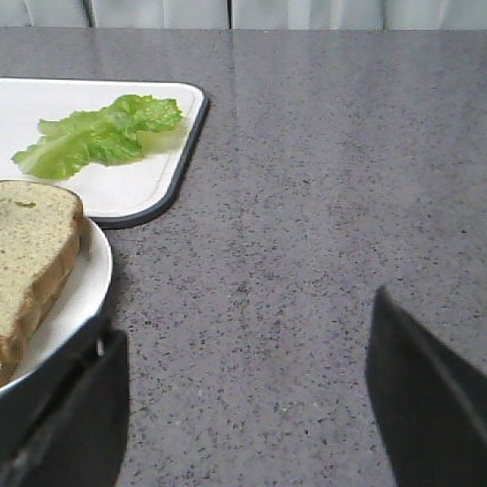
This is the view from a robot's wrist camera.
Prompt: After a left-right mirror of this image, would the lettuce sit in the right or left half?
Response: Right.

Prompt: Between the lettuce and the image centre, which has the larger pixel x-coordinate, the object or the centre?
Response: The centre.

